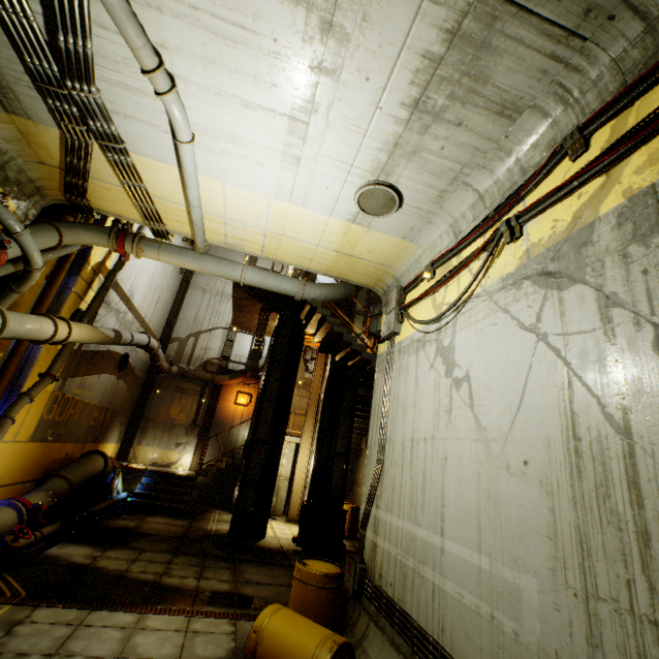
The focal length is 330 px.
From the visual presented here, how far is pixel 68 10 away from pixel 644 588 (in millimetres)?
7638

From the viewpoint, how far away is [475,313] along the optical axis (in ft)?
15.8

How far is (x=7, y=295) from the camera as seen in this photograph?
652 centimetres

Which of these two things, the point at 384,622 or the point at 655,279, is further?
the point at 384,622

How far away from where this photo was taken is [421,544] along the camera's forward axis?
4.72 meters

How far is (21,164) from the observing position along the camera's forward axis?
631 centimetres

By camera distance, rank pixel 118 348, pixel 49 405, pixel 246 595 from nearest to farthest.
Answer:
pixel 246 595
pixel 49 405
pixel 118 348

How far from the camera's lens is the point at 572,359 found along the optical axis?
317cm

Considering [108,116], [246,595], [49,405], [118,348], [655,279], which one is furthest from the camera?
[118,348]

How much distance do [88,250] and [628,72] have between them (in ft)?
38.7

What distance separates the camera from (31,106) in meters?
5.23

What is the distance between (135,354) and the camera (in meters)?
15.2

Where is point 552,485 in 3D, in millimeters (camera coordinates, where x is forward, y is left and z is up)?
(3064, -2064, -1451)

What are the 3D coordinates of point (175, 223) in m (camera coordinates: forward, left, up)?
(7.52, 3.51, 2.41)

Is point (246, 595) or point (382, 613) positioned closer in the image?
point (382, 613)

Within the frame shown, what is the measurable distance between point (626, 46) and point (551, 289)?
2.47 meters

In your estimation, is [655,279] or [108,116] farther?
[108,116]

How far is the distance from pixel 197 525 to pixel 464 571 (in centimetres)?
1059

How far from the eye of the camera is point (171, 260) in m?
8.01

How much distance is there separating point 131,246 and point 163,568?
7327 mm

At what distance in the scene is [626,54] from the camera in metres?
3.33

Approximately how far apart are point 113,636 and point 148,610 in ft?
2.79

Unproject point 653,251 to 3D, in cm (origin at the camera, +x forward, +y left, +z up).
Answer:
(271, -266, 64)
